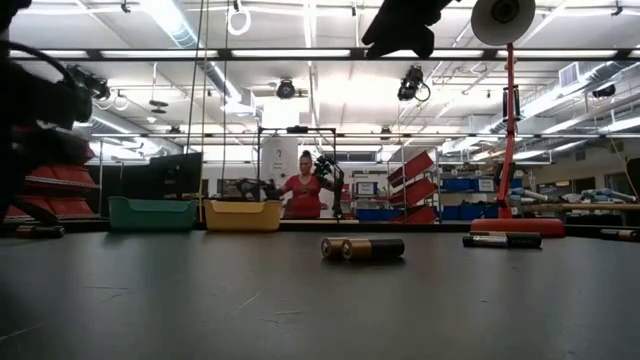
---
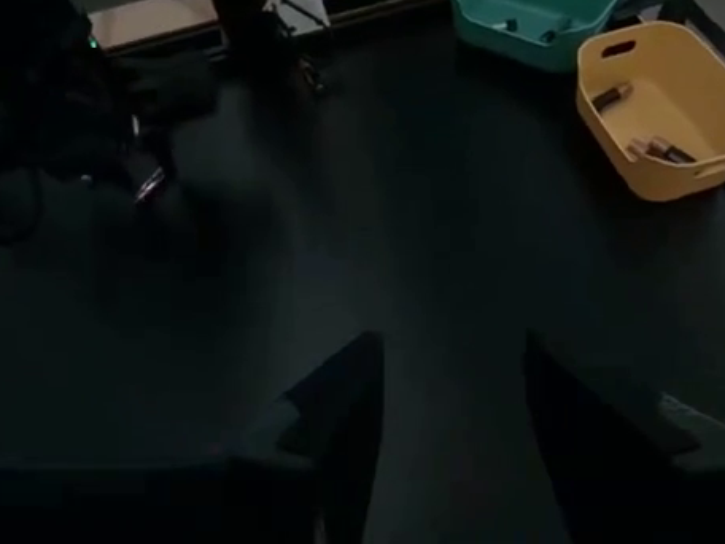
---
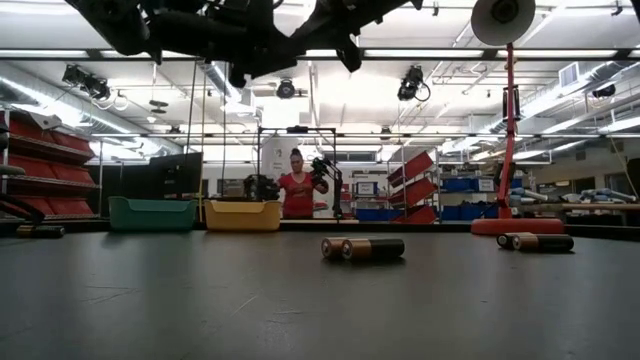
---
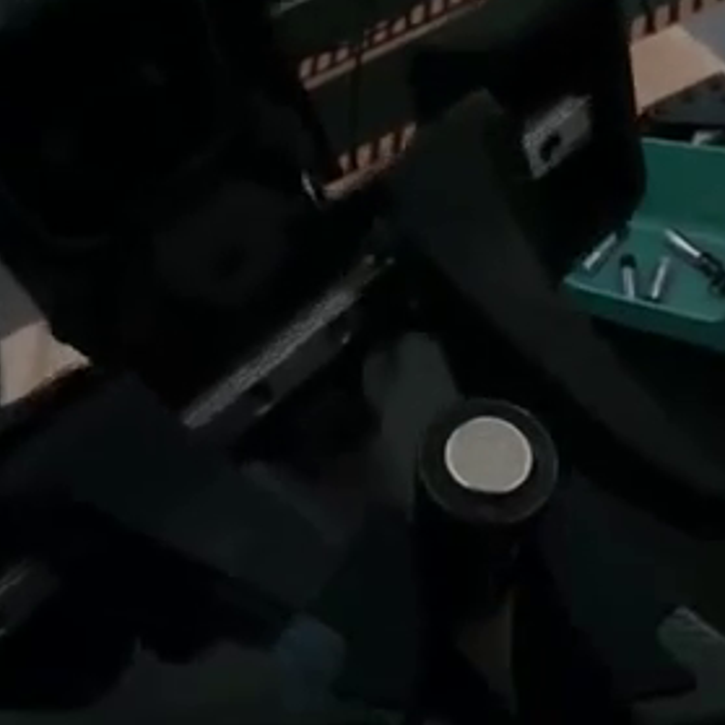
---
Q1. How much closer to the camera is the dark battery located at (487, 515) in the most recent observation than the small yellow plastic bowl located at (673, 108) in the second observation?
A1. 38.2 cm

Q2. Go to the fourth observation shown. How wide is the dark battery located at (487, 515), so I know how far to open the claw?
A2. 1.3 cm

